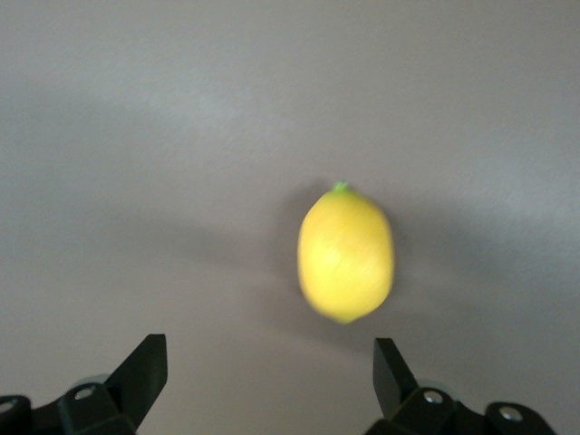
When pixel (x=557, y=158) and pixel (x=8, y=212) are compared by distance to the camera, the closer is pixel (x=557, y=158).
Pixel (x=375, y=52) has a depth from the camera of 9.7 inches.
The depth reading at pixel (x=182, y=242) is 11.0 inches.
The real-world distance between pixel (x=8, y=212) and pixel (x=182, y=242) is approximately 5.9 inches.
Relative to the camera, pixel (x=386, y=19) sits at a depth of 9.6 inches.
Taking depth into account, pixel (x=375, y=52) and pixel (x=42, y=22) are 9.8 inches apart.
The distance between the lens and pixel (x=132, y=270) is 11.2 inches.
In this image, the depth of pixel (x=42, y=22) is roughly 10.3 inches.
